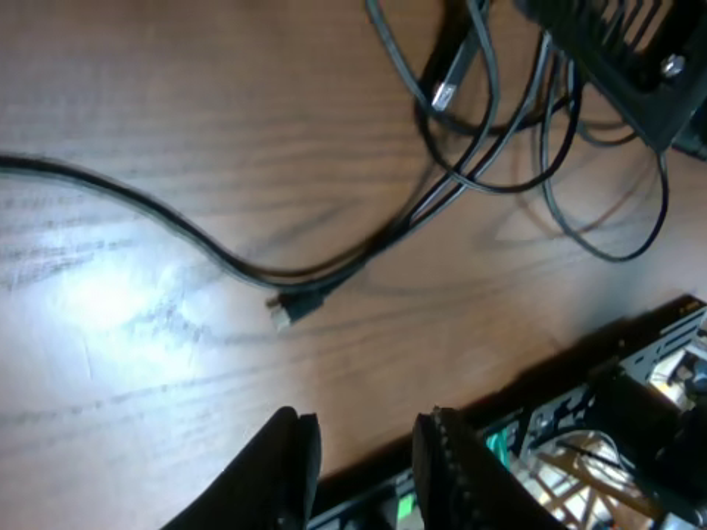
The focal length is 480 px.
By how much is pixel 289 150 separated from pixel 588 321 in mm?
349

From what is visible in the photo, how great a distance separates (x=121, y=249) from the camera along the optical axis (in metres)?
0.188

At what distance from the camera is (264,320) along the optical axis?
0.786 feet

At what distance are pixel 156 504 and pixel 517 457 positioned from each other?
300 mm

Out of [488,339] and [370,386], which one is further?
[488,339]

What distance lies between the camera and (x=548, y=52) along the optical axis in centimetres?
25.5

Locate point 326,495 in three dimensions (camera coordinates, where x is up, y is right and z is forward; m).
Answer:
(-0.156, -0.018, 0.324)

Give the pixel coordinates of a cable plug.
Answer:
[286,308]

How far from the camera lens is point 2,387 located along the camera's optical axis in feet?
0.619

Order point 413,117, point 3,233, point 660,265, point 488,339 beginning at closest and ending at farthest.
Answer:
point 3,233 < point 413,117 < point 488,339 < point 660,265

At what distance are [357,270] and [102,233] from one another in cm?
12.0

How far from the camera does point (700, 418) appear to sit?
1.199 ft

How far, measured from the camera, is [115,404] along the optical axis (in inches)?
8.57

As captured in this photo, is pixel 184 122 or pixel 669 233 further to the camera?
pixel 669 233

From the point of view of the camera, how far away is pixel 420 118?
23.2 centimetres

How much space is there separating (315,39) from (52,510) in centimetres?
24.3

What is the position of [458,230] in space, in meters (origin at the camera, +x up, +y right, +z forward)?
(0.021, 0.063, 0.283)

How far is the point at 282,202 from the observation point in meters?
0.215
